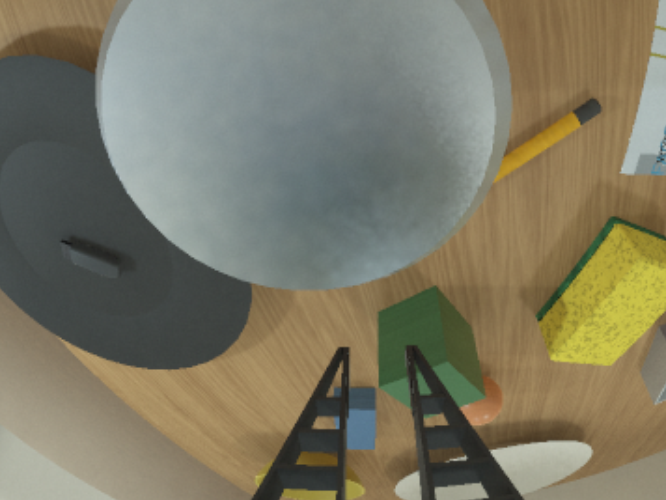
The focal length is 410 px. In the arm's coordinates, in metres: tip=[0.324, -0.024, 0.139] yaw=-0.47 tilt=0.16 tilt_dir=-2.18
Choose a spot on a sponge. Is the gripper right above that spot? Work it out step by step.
Sponge: pixel (612, 295)
Where the gripper would land: (375, 214)
Gap right in the picture ~ 0.128 m
Gap up in the picture ~ -0.027 m
Picture right, in the arm's axes = (cos(yaw), sin(yaw)) = (cos(-0.47), sin(-0.47)) = (0.892, -0.453)
Picture up, in the arm's axes = (-sin(yaw), cos(yaw)) = (0.453, 0.892)
Move = gap right * picture right + gap up * picture up = 0.128 * (0.892, -0.453) + (-0.027) * (0.453, 0.892) = (0.102, -0.082) m
Goal = tip + move = (0.324, -0.024) + (0.102, -0.082) = (0.426, -0.106) m
Length of the move = sqrt(0.102**2 + (-0.082)**2) = 0.131 m
Lined up (within 0.02 m)? 0.131 >= 0.02, so no
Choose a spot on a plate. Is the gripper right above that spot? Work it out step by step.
Plate: pixel (69, 191)
Where the gripper would land: (375, 214)
Gap right in the picture ~ -0.177 m
Gap up in the picture ~ 0.020 m
Picture right, in the arm's axes = (cos(yaw), sin(yaw)) = (cos(-0.47), sin(-0.47)) = (0.892, -0.453)
Picture up, in the arm's axes = (-sin(yaw), cos(yaw)) = (0.453, 0.892)
Move = gap right * picture right + gap up * picture up = -0.177 * (0.892, -0.453) + 0.020 * (0.453, 0.892) = (-0.149, 0.098) m
Goal = tip + move = (0.324, -0.024) + (-0.149, 0.098) = (0.175, 0.074) m
Length of the move = sqrt((-0.149)**2 + 0.098**2) = 0.178 m
Lined up (within 0.02 m)? 0.178 >= 0.02, so no
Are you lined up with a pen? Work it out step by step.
Pen: pixel (549, 137)
Where the gripper would land: (375, 214)
Gap right in the picture ~ 0.078 m
Gap up in the picture ~ 0.049 m
Picture right, in the arm's axes = (cos(yaw), sin(yaw)) = (cos(-0.47), sin(-0.47)) = (0.892, -0.453)
Picture up, in the arm's axes = (-sin(yaw), cos(yaw)) = (0.453, 0.892)
Move = gap right * picture right + gap up * picture up = 0.078 * (0.892, -0.453) + 0.049 * (0.453, 0.892) = (0.092, 0.008) m
Goal = tip + move = (0.324, -0.024) + (0.092, 0.008) = (0.416, -0.016) m
Length of the move = sqrt(0.092**2 + 0.008**2) = 0.092 m
Lined up (within 0.02 m)? 0.092 >= 0.02, so no
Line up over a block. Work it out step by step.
Block: pixel (437, 342)
Where the gripper would land: (375, 214)
Gap right in the picture ~ 0.033 m
Gap up in the picture ~ -0.053 m
Picture right, in the arm's axes = (cos(yaw), sin(yaw)) = (cos(-0.47), sin(-0.47)) = (0.892, -0.453)
Picture up, in the arm's axes = (-sin(yaw), cos(yaw)) = (0.453, 0.892)
Move = gap right * picture right + gap up * picture up = 0.033 * (0.892, -0.453) + (-0.053) * (0.453, 0.892) = (0.005, -0.062) m
Goal = tip + move = (0.324, -0.024) + (0.005, -0.062) = (0.329, -0.086) m
Length of the move = sqrt(0.005**2 + (-0.062)**2) = 0.062 m
Lined up to begin with (within 0.02 m)? 0.062 >= 0.02, so no
